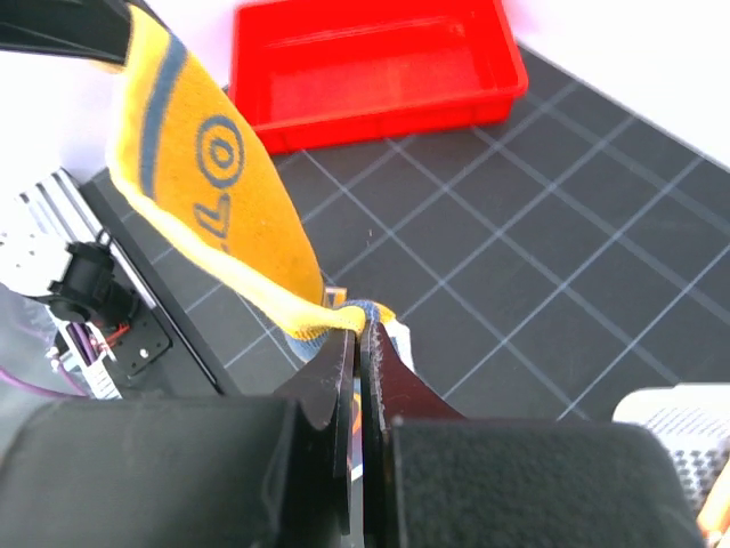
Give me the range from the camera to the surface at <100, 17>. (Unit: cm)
18.0

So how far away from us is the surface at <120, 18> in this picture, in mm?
182

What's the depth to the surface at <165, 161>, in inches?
7.2

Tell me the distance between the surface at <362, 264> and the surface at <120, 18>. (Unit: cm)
45.8

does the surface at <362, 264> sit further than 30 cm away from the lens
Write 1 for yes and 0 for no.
1

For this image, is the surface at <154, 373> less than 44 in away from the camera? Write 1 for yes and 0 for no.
1

